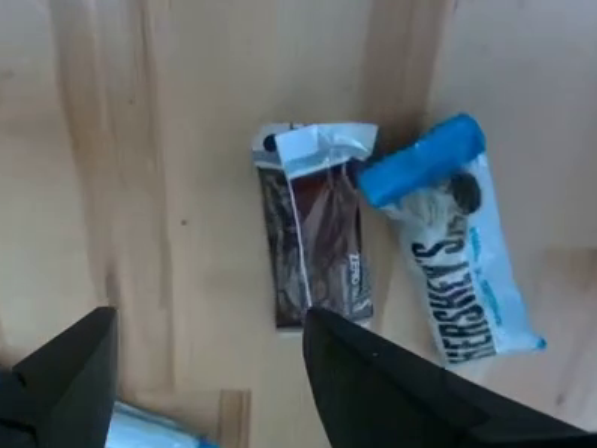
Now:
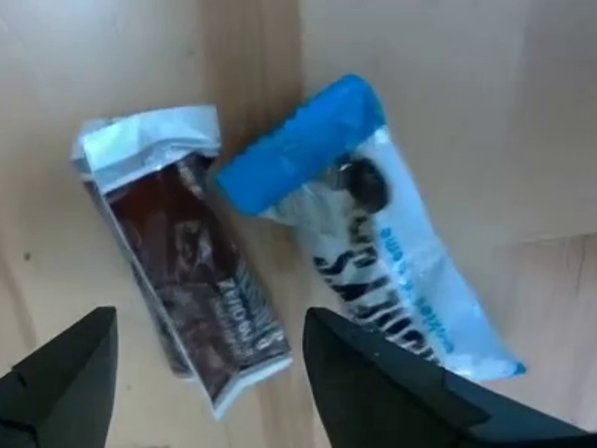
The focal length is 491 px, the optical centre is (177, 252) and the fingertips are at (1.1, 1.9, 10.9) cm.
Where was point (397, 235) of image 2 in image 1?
[479, 232]
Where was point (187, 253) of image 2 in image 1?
[332, 230]
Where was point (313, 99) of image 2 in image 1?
[437, 127]
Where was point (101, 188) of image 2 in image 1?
[287, 176]
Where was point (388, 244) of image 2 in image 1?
[473, 238]
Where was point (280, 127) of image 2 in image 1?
[412, 144]
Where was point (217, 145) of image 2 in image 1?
[369, 153]
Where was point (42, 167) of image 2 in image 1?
[218, 153]
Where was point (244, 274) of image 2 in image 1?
[362, 250]
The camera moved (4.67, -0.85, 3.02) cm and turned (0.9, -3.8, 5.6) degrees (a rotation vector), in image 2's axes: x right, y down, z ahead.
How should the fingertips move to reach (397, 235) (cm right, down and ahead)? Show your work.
Same point in image 1: (479, 232)
Lens distortion: small
With the camera's turn undone = (479, 232) rotated by (-0.9, 3.8, -5.6) degrees = (522, 207)
Disparity in x = 522 - 397 = 125 px
Pixels from centre = 522 - 177 = 345 px
Depth = (focal length * move right - pixels from centre * move ahead) / disparity = (491 * 4.67 - 345 * 3.02) / 125 = (2292.97 - 1041.9) / 125 = 1251.07 / 125 = 10.0 cm
Right of the camera = (x - centre x) * depth / focal length = (397 - 177) * 10.0 / 491 = 4.5 cm
Down from the camera = (y - centre y) * depth / focal length = (235 - 252) * 10.0 / 491 = -0.3 cm
From the fingertips = (right, down, depth) - fingertips = (4.5, -0.3, 10.0) - (1.1, 1.9, 10.9) = (3.4, -2.2, -0.9) cm
Is that point where the fingertips would close? no
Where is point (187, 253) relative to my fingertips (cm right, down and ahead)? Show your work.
Same point in image 1: (332, 230)
Lens distortion: small
With the camera's turn undone = (332, 230) rotated by (-0.9, 3.8, -5.6) degrees = (366, 220)
Disparity in x = 366 - 187 = 179 px
Pixels from centre = 366 - 177 = 189 px
Depth = (focal length * move right - pixels from centre * move ahead) / disparity = (491 * 4.67 - 189 * 3.02) / 179 = (2292.97 - 570.78) / 179 = 1722.19 / 179 = 9.6 cm
Right of the camera = (x - centre x) * depth / focal length = (187 - 177) * 9.6 / 491 = 0.2 cm
Down from the camera = (y - centre y) * depth / focal length = (253 - 252) * 9.6 / 491 = 0.0 cm
From the fingertips = (right, down, depth) - fingertips = (0.2, 0.0, 9.6) - (1.1, 1.9, 10.9) = (-0.9, -1.9, -1.3) cm
Is that point where the fingertips would close? no
